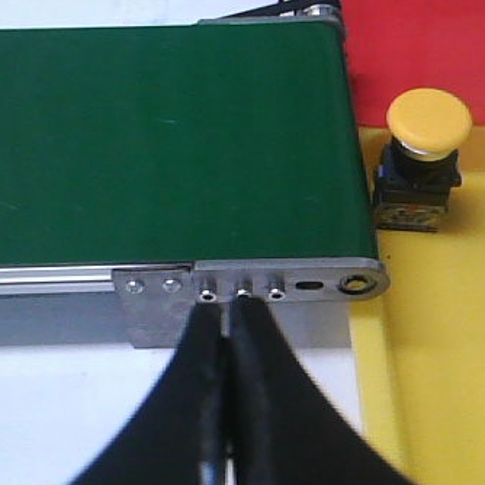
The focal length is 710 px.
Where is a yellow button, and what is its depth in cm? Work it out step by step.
Position in the image: (427, 119)
Endpoints: (386, 121), (471, 121)
Apparent span = 471 - 386 = 85 px
Physical span: about 3.7 cm
Distance = focal length * physical span / apparent span = 710 * 3.7 / 85 = 30.9 cm
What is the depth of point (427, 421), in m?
0.316
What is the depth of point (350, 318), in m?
0.321
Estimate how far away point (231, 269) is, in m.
0.289
